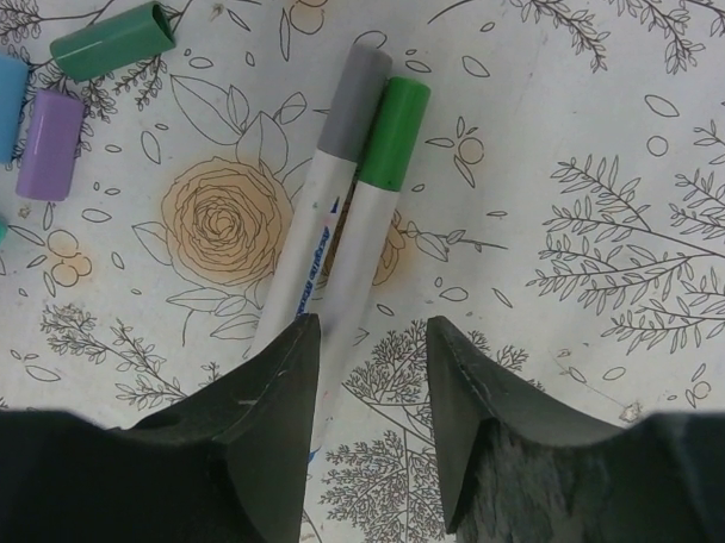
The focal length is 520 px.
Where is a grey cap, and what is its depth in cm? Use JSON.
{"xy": [369, 63], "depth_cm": 14.1}
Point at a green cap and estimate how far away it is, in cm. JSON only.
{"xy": [407, 95], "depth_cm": 13.9}
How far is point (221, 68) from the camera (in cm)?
14.7
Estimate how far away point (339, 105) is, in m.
0.144
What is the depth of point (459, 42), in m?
0.145
